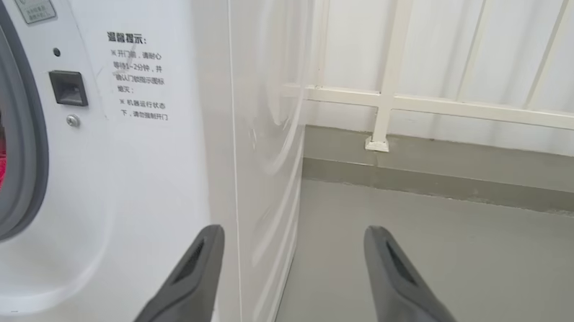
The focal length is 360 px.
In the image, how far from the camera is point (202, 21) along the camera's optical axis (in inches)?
7.35

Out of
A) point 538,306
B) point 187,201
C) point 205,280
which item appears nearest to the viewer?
point 205,280

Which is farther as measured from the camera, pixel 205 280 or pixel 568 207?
pixel 568 207

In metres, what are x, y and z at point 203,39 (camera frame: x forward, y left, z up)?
(0.191, 0.045, 0.065)

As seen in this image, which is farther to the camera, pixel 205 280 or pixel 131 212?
pixel 131 212

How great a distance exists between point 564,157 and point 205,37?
1230 mm

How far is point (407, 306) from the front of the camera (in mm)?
73

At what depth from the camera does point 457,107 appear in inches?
37.60

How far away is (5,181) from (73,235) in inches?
2.67

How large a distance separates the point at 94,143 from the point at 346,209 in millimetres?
705

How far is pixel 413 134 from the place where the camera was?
1.112 metres

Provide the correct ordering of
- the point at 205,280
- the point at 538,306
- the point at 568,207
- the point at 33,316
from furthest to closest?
the point at 568,207
the point at 538,306
the point at 33,316
the point at 205,280

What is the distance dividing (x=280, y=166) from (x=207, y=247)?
346 millimetres

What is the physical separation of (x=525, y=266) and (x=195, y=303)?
86.5 cm

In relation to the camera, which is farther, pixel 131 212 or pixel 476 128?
pixel 476 128

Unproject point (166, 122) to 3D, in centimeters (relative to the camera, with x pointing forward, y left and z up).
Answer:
(20.3, 7.0, 2.2)

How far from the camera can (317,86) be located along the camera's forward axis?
3.314ft

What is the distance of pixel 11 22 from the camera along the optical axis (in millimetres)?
216

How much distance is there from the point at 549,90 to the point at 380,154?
0.481 metres

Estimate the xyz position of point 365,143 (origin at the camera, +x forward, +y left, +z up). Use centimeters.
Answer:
(104.7, -23.1, 5.0)

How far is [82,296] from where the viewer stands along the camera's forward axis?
0.978ft

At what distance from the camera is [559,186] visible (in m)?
0.909

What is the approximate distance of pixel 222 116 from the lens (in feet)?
0.750
